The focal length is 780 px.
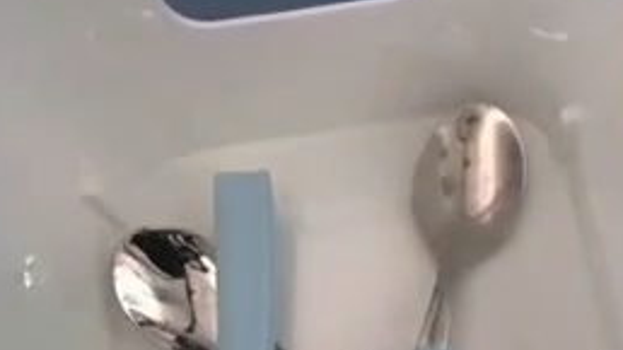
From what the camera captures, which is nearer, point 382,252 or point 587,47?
point 587,47

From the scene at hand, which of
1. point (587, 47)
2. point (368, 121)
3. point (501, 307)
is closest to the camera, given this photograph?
point (587, 47)

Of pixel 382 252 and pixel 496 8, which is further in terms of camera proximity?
pixel 382 252

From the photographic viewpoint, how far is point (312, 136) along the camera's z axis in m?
0.222

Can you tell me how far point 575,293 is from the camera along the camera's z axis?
190 millimetres

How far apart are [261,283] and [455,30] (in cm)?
7.8

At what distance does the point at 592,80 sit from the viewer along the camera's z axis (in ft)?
0.583

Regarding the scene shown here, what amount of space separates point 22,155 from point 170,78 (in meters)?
0.039

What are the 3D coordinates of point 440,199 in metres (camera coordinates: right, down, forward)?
(0.035, 0.007, 0.208)

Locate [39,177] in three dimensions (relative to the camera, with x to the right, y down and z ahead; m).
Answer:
(-0.061, 0.001, 0.188)

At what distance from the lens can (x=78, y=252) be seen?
0.680 ft

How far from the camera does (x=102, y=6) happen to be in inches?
6.94

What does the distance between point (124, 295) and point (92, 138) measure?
0.040 m

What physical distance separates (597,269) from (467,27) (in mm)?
68

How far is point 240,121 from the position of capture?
0.216m

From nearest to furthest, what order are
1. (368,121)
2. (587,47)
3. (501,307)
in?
(587,47) → (501,307) → (368,121)

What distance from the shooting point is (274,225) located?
212 millimetres

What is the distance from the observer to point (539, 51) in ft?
0.620

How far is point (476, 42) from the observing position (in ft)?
0.627

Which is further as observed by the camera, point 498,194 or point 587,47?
point 498,194

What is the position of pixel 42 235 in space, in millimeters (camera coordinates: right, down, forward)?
(-61, 14, 189)

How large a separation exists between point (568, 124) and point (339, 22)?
64 millimetres

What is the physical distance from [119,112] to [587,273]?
12.3cm
